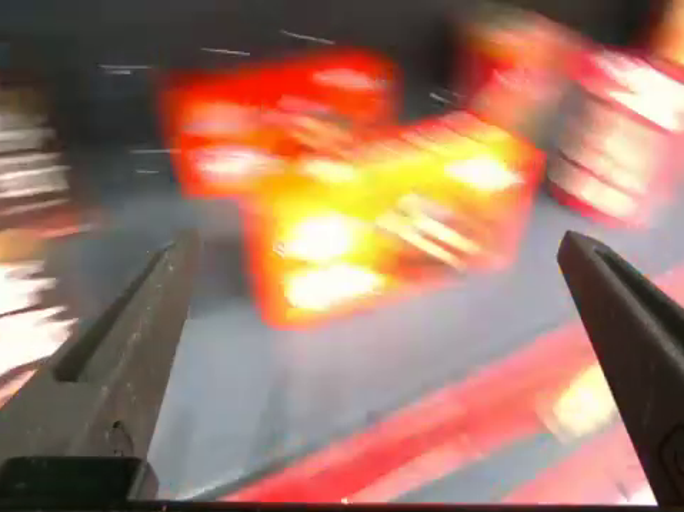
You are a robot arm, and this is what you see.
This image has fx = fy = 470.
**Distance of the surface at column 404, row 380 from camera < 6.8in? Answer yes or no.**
no

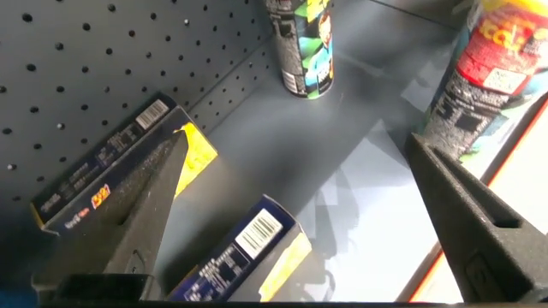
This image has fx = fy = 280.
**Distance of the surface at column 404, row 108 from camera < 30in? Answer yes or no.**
yes

